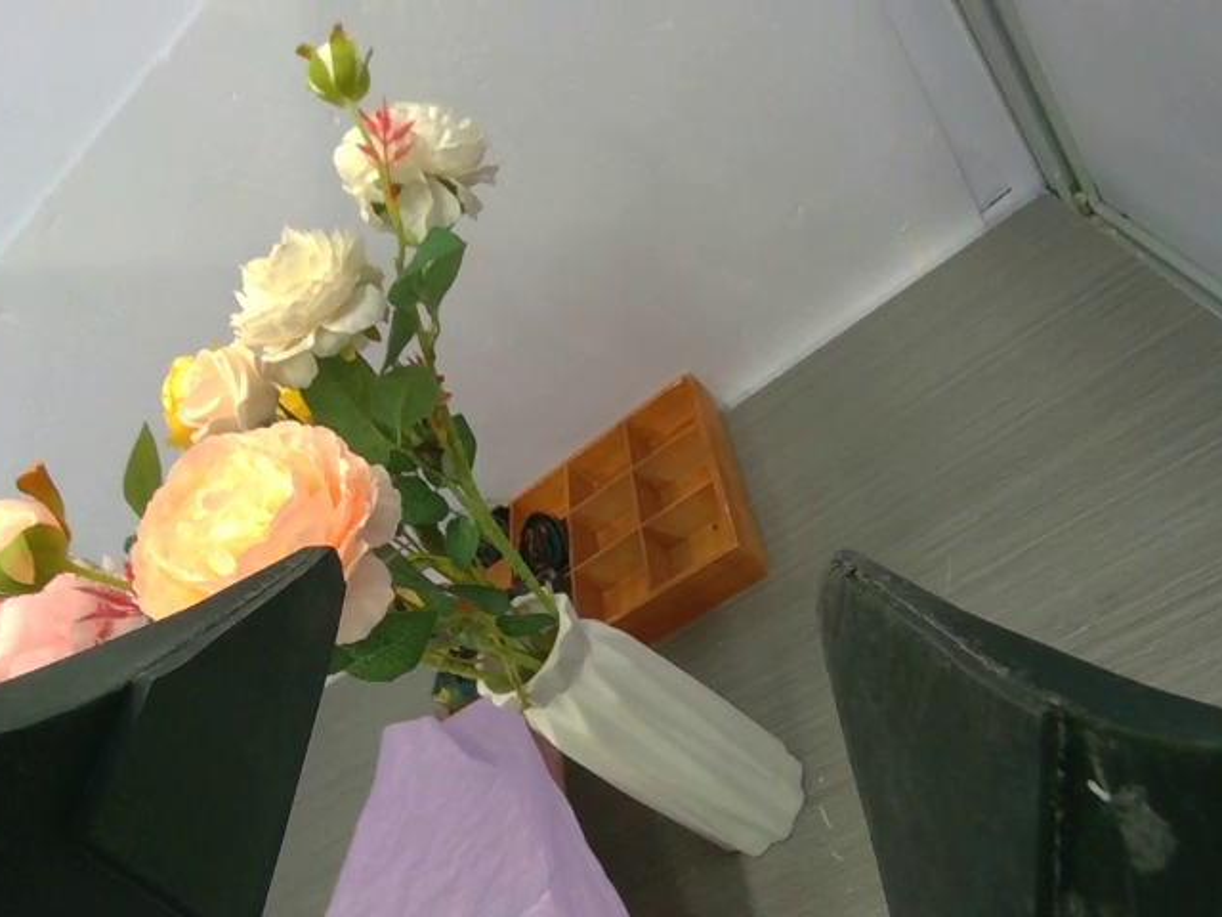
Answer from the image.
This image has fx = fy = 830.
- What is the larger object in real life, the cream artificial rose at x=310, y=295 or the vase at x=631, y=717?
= vase
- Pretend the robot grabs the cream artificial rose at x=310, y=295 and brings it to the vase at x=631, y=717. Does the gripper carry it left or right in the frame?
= right
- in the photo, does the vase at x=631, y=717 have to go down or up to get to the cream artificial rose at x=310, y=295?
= up
